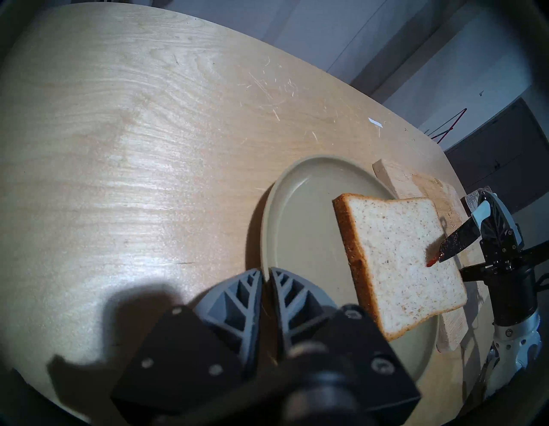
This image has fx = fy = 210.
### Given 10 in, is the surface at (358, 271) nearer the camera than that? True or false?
true

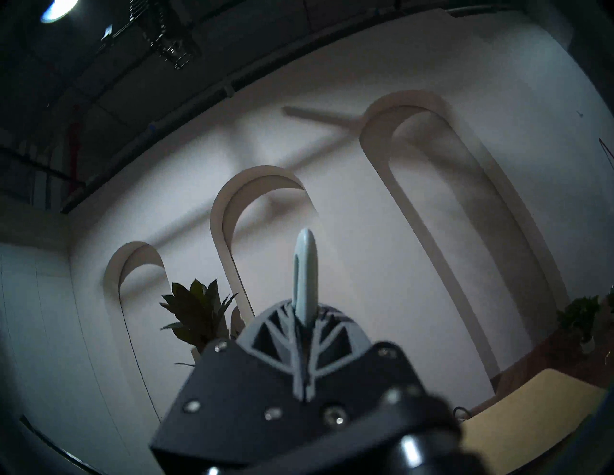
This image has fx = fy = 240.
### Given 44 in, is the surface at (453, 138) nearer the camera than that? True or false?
false

